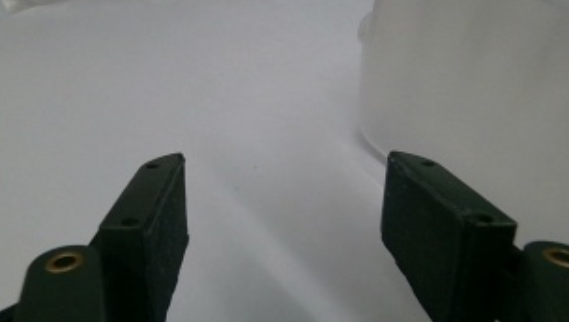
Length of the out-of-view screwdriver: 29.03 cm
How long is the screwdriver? 29.03 cm
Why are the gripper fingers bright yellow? They're black, not yellow.
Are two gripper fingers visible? Yes, there is one on each side of the photo.
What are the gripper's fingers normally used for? Grasping and holding objects.
Estimate the distance between the camera and the container wall @ (510, 88). ~10.8 centimeters.
